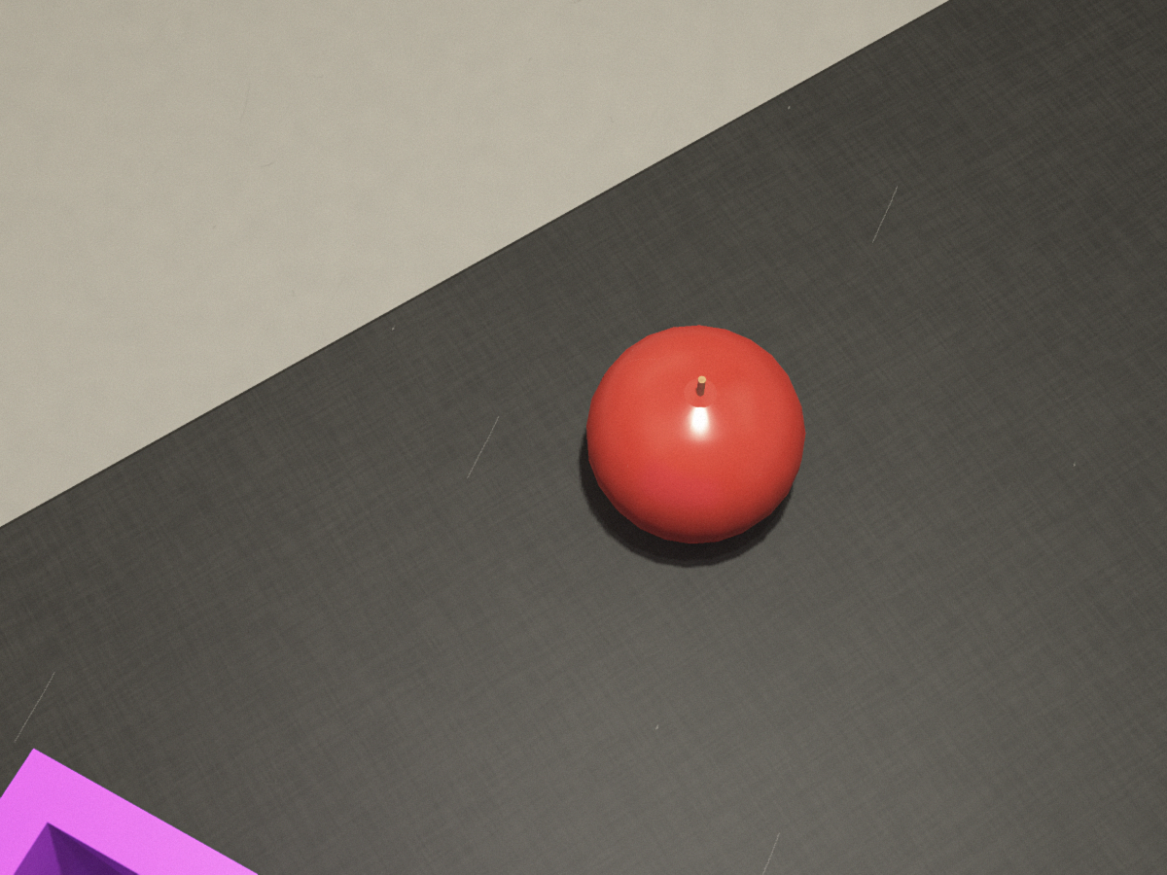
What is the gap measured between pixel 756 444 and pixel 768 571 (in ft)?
0.214

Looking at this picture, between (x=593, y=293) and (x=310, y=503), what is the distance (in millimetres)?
129

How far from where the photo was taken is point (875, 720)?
2.004 ft

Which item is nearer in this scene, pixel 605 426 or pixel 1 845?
pixel 1 845

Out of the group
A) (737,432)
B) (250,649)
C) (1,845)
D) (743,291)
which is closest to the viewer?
(1,845)

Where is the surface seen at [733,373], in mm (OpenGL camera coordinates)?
(48, 20, -589)

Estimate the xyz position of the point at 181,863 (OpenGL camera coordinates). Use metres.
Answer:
(-0.094, -0.099, -0.426)

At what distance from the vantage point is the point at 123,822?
0.430 m

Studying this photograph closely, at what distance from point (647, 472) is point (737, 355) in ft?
0.161

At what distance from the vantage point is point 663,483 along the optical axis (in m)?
0.585

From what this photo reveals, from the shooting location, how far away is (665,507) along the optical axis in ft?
1.935

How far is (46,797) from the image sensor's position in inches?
17.02

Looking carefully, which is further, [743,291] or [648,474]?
[743,291]

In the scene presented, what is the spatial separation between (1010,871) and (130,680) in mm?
298

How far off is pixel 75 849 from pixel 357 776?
15.8 centimetres

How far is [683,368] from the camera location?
58.9 cm

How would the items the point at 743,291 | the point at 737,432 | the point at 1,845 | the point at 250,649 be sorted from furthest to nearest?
the point at 743,291 → the point at 250,649 → the point at 737,432 → the point at 1,845

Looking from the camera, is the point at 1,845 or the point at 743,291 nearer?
the point at 1,845

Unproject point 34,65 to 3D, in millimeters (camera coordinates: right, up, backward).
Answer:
(-452, 306, -1507)

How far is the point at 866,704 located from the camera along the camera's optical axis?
2.012 feet

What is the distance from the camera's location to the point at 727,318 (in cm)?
67.0

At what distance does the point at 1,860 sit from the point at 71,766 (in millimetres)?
184

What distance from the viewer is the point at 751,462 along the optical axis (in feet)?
1.918
